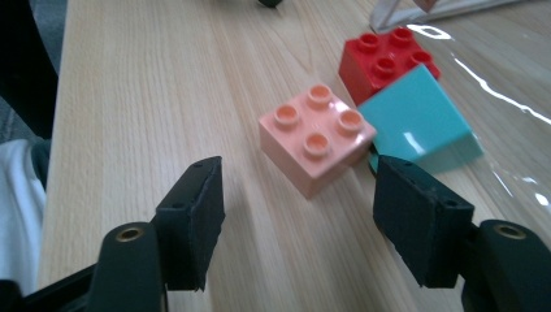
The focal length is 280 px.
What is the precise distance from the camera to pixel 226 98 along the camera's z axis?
0.448ft

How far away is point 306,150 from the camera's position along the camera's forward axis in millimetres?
94

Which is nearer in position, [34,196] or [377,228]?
[377,228]

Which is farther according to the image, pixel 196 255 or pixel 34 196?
pixel 34 196

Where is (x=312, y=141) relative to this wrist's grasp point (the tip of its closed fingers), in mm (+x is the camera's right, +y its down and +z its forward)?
(4, -12, -14)

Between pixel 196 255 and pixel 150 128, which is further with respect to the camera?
pixel 150 128

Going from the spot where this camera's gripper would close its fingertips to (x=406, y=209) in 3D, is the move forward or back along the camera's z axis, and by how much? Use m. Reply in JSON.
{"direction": "back", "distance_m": 0.038}

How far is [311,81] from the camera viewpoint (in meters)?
0.14

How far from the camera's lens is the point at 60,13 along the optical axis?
113.8 cm

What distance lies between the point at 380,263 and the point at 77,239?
0.360ft

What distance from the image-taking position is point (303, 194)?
10.9 centimetres

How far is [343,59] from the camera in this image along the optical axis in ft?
0.44

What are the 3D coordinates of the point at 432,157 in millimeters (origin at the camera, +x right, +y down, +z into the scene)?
(54, 1, 97)

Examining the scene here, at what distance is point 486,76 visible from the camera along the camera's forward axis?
14.1 centimetres

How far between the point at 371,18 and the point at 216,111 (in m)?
0.10

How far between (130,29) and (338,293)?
0.17 m

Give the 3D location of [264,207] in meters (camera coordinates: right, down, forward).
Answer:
(-0.004, 0.020, 0.109)

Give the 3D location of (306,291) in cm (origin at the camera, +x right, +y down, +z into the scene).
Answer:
(1.0, 4.5, 9.3)

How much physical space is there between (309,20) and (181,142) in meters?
0.10

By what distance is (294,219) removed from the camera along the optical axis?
106 millimetres

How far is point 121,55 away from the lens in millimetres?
154

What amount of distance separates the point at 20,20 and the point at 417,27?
0.36 metres

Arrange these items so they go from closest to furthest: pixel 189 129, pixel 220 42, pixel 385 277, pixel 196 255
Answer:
pixel 196 255 < pixel 385 277 < pixel 189 129 < pixel 220 42

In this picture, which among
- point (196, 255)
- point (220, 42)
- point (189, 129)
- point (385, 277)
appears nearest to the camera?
point (196, 255)

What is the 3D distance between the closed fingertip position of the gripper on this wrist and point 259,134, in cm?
2.6

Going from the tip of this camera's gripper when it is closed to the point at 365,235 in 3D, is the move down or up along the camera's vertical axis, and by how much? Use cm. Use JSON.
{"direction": "down", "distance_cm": 2.2}
